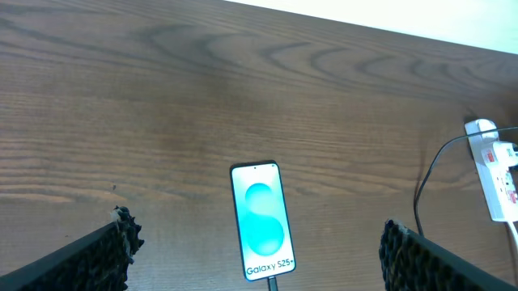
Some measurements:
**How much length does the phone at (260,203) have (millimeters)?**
159 mm.

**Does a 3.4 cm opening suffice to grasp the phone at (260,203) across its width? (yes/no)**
No.

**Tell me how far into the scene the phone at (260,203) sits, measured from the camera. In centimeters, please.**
38.0 cm.

